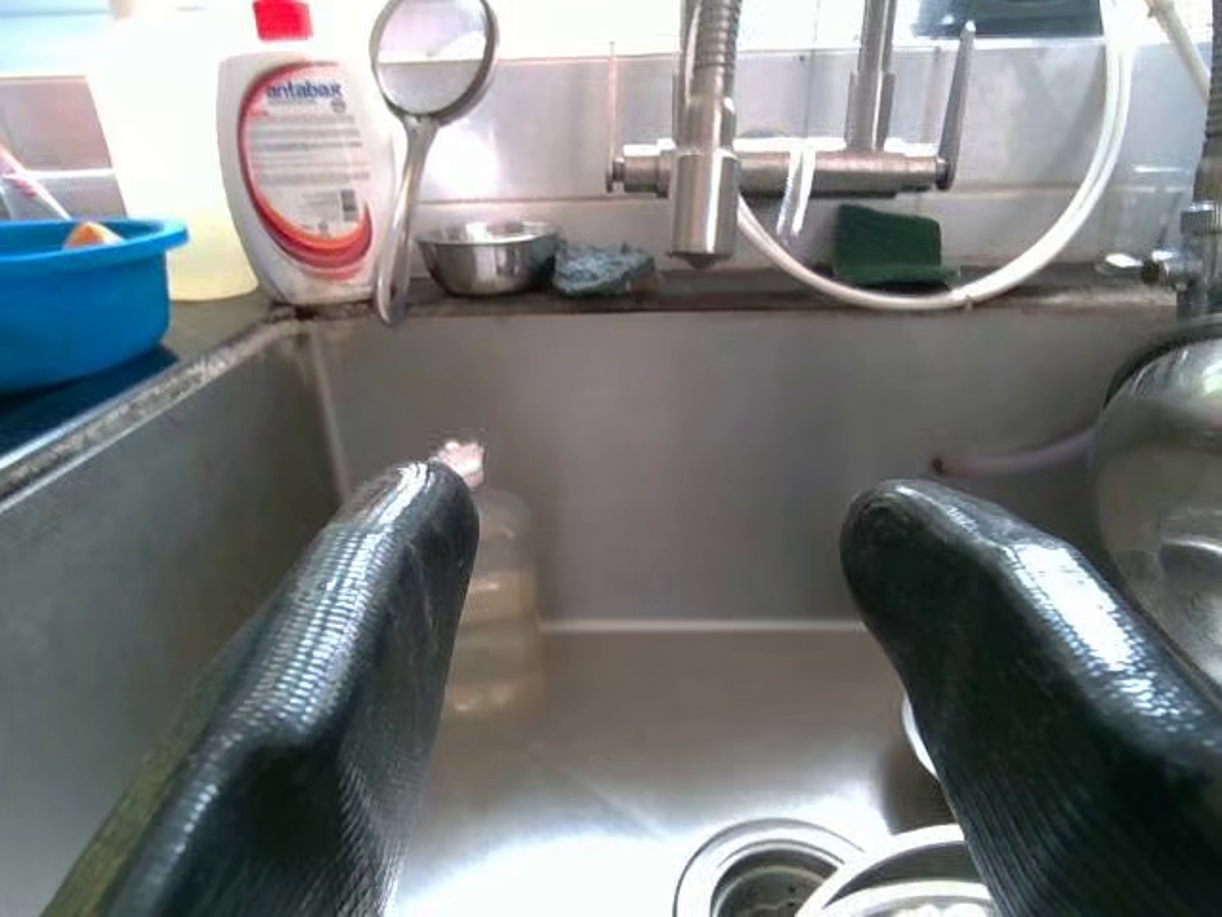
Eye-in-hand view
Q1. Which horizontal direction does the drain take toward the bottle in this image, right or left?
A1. Left

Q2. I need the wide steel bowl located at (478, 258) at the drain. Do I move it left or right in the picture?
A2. Right

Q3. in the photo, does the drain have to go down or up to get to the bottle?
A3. Up

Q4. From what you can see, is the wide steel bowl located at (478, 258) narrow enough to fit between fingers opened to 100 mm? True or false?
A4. True

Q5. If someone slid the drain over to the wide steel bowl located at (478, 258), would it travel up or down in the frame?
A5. Up

